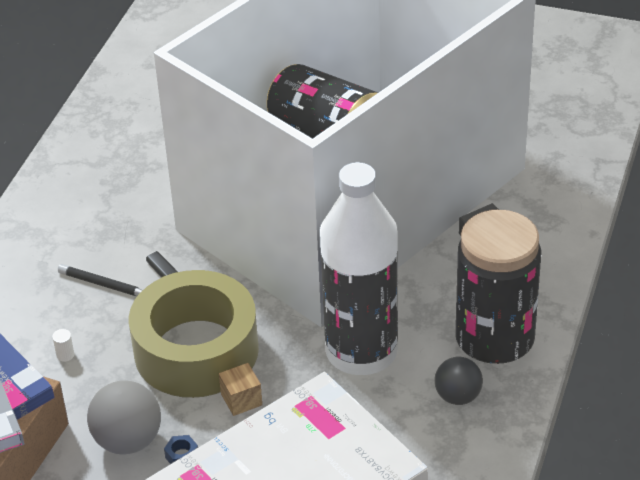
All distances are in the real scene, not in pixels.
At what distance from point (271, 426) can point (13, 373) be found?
0.742ft

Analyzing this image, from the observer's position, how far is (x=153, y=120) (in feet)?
6.032

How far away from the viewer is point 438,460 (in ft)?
4.891

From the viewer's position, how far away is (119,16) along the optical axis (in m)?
3.347

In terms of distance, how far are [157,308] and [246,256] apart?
0.109 m

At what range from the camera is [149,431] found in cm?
147.7

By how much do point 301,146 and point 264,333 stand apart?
8.61 inches

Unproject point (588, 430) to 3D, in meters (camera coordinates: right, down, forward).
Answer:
(0.397, 0.282, 2.556)

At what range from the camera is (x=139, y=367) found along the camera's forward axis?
1566mm

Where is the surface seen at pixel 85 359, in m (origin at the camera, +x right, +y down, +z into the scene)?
(-0.216, 0.110, 1.591)

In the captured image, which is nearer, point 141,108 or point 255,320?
point 255,320

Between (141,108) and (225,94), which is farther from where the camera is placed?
(141,108)

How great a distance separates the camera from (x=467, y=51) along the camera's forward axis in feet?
5.154

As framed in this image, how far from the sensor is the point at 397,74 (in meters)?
1.817

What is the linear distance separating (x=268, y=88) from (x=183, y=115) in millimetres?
145

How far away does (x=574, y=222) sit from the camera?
1.702 m

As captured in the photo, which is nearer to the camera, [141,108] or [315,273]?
[315,273]
